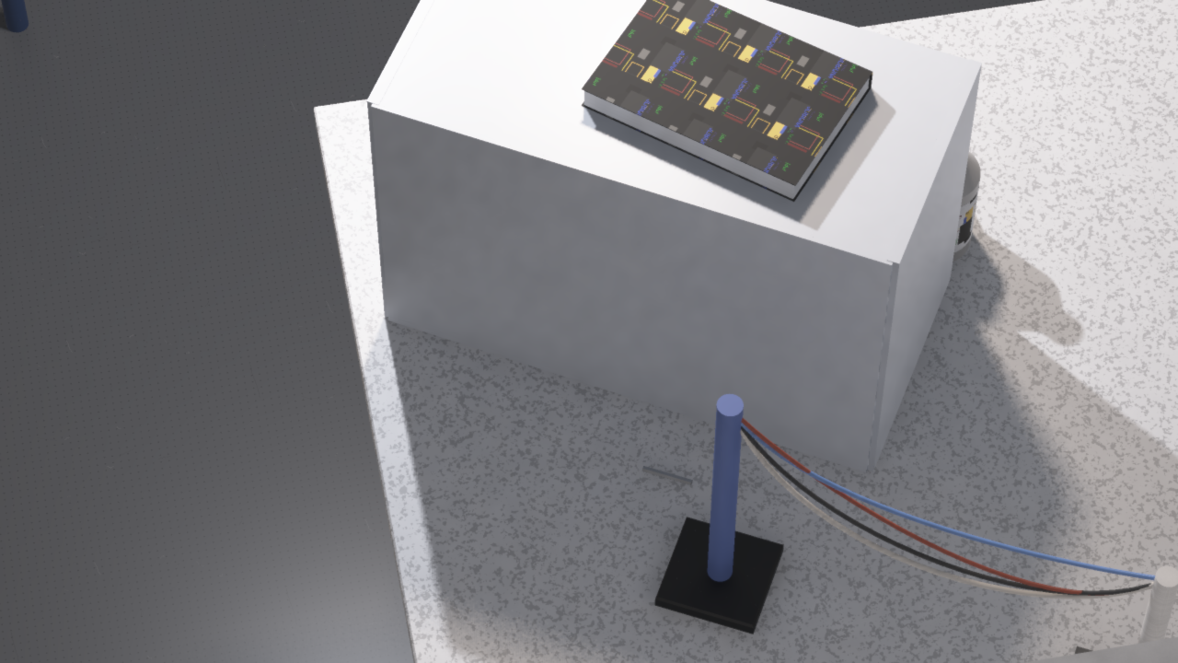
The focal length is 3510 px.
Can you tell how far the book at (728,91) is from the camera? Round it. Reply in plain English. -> Seen from the camera, the book at (728,91) lies at a depth of 3.0 m.
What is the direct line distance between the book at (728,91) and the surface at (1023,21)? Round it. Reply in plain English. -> Measured point to point, the book at (728,91) and the surface at (1023,21) are 0.6 m apart.
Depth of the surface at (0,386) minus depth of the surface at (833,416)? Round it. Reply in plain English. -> Along the optical axis, the surface at (0,386) is offset behind the surface at (833,416) by 0.9 m.
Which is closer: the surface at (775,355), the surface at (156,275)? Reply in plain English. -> Between the surface at (775,355) and the surface at (156,275), the lens is nearest to the surface at (775,355).
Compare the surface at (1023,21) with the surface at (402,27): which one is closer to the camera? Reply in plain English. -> Depth-wise, of the surface at (1023,21) and the surface at (402,27), the nearer is the surface at (1023,21).
